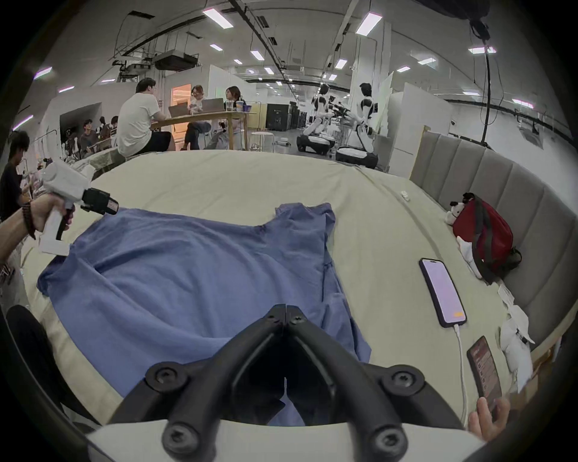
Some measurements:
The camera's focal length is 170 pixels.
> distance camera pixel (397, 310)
About 20.6 cm.
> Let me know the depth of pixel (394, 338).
The depth is 17.0 cm.
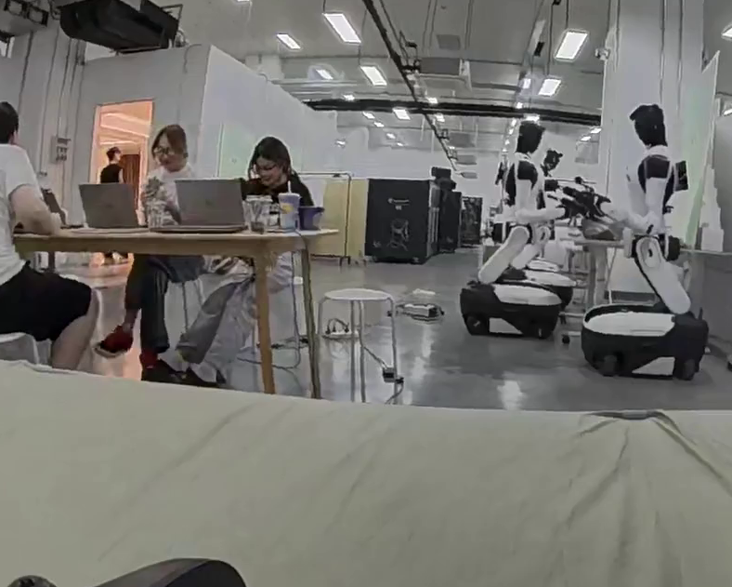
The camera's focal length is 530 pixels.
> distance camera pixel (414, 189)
About 798.5 cm.
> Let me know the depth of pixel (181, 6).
The depth is 708.3 cm.
